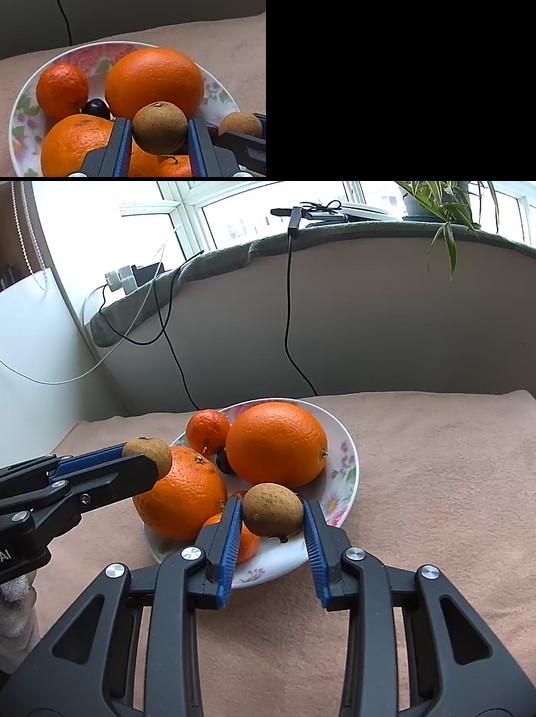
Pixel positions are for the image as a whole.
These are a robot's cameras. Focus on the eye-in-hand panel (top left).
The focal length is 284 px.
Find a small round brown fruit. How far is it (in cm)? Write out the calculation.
Pixel: (159, 127)
Opposite edges: (132, 128), (187, 128)
Size in the image = 187 - 132 = 55 px
Real size ~ 2.3 cm
Depth = focal length * real size / size in the image = 284 * 2.3 / 55 = 11.9 cm
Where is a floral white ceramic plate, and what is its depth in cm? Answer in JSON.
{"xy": [18, 129], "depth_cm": 17.6}
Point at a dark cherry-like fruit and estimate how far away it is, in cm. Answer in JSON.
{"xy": [96, 107], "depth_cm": 20.6}
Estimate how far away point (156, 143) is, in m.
0.114
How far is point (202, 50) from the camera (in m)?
0.328
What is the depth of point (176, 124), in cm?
11.6
